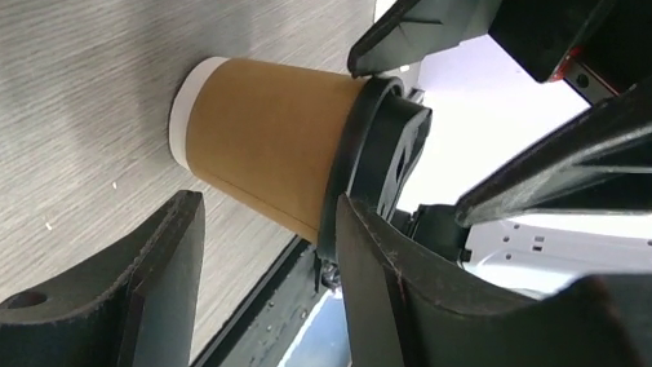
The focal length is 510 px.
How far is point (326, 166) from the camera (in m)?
0.199
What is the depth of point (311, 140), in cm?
20.3
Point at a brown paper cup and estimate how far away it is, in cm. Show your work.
Pixel: (257, 125)
Opposite edges: (236, 199), (277, 64)
Apparent size = √((277 - 236)² + (199 - 64)²) = 141 px
Physical size ≈ 6.5 cm
Depth = focal length × physical size / apparent size = 510 × 6.5 / 141 = 23.5 cm
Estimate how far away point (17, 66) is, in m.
0.163
